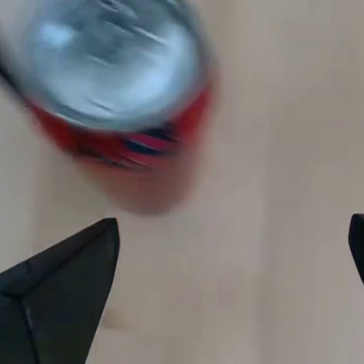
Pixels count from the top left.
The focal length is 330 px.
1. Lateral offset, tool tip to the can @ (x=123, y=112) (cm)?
Approximately 3.8 centimetres to the left.
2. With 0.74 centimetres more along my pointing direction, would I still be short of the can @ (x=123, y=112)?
yes
